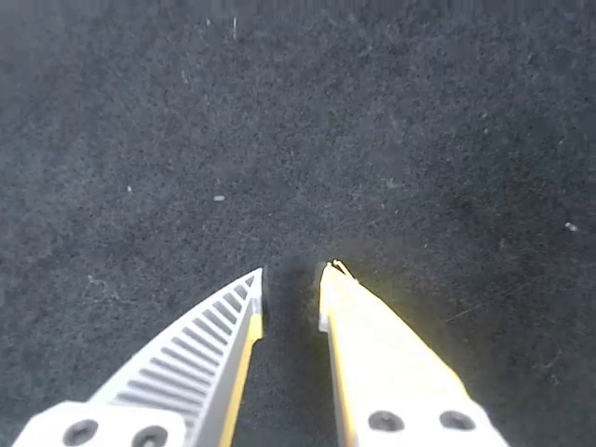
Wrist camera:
Q: distance between the spot at (128,159) and the spot at (324,373) (centimeters)? Answer in a sentence.
The estimated distance from the spot at (324,373) to the spot at (128,159) is 9.2cm.
Tell me how far into the scene the spot at (481,86) sits, measured from the camera. (in centimeters) Answer in a sentence.
The camera sees the spot at (481,86) at a depth of 13.3cm.
What is the true 3D distance from the spot at (434,121) to the spot at (365,426) (centimeters)? Answer in a sentence.
The spot at (434,121) and the spot at (365,426) are 9.6cm apart.
Could you estimate how far the spot at (128,159) is from the camera (centimeters)? Answer in a sentence.
The camera is separated from the spot at (128,159) by 12.8cm.
Which one is closer up, the spot at (365,426) or the spot at (434,121)? Answer in a sentence.
Measured from the camera, the closer of the spot at (365,426) and the spot at (434,121) is the spot at (365,426).
In three-dimensional space, how far apart are the spot at (481,86) and the spot at (259,366) (centimeters)? Answer in a sentence.
The 3D distance between the spot at (481,86) and the spot at (259,366) comes to 11.4cm.
How far does the camera sit from the spot at (324,373) (centimeters)? Answer in a sentence.
The camera sees the spot at (324,373) at a depth of 14.0cm.
